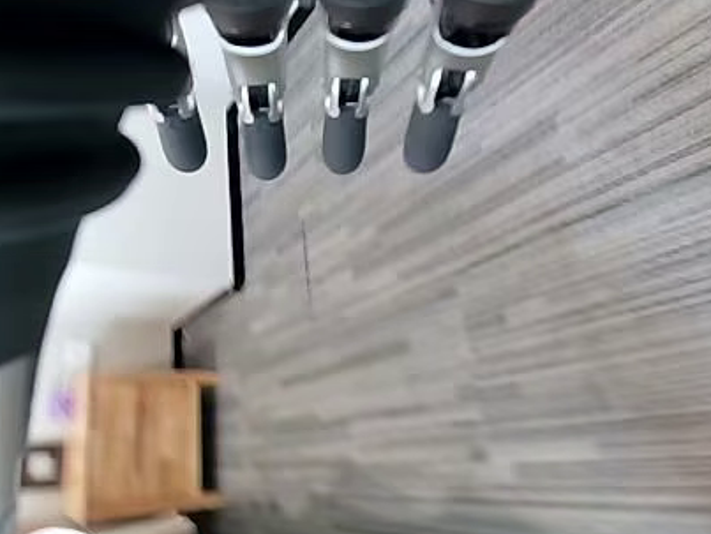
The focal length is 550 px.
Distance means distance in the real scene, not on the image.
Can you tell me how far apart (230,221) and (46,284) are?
1.659 meters

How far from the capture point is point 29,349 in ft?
0.291

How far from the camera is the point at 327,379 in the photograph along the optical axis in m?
1.262

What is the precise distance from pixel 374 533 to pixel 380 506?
2.10 inches

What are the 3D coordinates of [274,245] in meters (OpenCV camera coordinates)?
(-0.226, -0.060, 1.535)

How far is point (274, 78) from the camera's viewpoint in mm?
162

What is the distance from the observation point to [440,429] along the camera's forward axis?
994mm

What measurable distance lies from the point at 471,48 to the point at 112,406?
1622 mm

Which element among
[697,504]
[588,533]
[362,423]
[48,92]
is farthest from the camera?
[362,423]

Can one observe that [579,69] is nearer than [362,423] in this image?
Yes

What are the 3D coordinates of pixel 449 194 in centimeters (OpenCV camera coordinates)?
(16.4, -13.2, 104.8)

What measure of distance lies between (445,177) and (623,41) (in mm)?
334

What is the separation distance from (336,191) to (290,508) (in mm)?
761

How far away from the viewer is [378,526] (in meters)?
1.078

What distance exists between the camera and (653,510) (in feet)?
2.409

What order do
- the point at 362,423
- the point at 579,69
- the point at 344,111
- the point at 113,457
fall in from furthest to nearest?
the point at 113,457
the point at 362,423
the point at 579,69
the point at 344,111

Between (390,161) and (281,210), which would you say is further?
(281,210)

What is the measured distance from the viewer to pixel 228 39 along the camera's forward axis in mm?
143

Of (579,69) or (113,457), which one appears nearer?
(579,69)

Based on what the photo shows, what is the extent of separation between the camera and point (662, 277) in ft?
2.505

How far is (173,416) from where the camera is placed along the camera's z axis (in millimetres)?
1618

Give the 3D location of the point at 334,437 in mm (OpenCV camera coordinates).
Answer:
(-48, 369, 1219)

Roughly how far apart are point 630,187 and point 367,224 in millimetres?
528
